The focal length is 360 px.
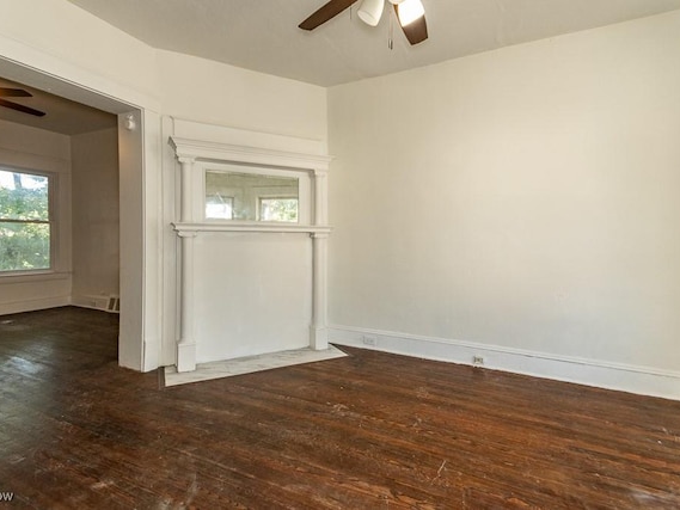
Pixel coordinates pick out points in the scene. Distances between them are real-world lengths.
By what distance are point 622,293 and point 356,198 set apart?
2565mm

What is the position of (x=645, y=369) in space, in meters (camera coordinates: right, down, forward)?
(2.43, 0.91, 2.94)

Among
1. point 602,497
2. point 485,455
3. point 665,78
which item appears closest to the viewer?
point 602,497

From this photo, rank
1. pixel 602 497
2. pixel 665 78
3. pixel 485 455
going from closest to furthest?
pixel 602 497, pixel 485 455, pixel 665 78

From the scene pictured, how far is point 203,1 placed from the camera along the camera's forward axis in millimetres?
2638

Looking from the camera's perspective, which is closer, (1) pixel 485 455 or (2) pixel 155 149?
(1) pixel 485 455

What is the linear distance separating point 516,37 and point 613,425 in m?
3.12

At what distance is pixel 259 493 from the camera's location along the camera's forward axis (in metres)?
1.70

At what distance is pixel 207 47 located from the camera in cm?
327

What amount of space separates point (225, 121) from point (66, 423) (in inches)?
112

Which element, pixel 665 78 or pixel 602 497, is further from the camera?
pixel 665 78

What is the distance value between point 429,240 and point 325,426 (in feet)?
7.04

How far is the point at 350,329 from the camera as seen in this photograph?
13.7ft

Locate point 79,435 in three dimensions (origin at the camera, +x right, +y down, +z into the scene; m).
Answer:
(-1.60, 1.11, 2.17)

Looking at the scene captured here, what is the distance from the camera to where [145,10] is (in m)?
2.70

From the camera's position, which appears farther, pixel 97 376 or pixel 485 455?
pixel 97 376

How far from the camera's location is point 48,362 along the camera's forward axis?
3.47m

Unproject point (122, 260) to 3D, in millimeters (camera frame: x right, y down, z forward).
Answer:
(-2056, 56, 3344)

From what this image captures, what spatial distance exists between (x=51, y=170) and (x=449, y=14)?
6772 millimetres

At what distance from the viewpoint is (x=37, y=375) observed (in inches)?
123

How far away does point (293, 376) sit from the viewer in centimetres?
322

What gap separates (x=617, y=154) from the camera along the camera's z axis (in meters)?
3.00

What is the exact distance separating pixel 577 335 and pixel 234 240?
326 cm
